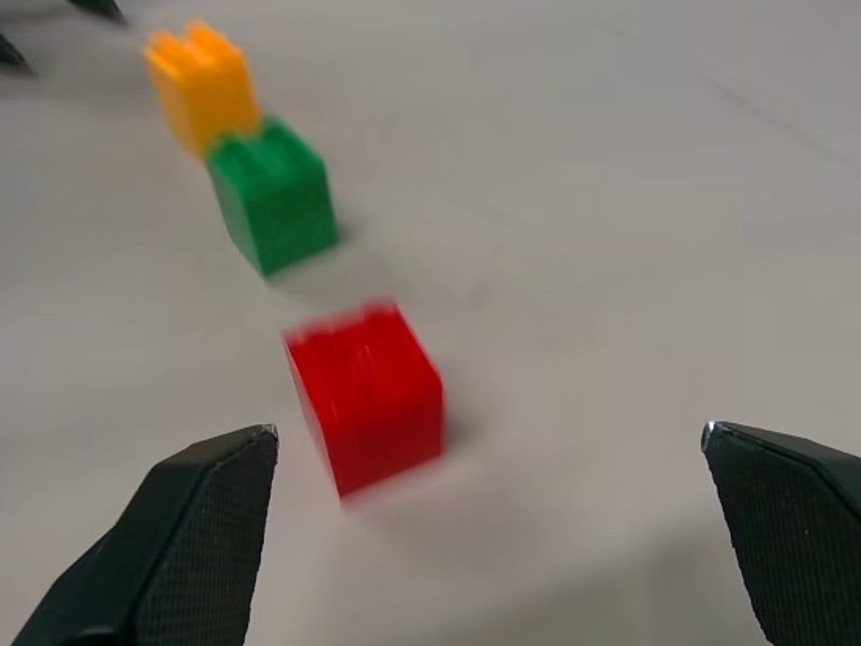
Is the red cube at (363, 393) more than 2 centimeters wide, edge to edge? Yes.
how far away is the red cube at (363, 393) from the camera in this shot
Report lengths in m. 0.151 meters.
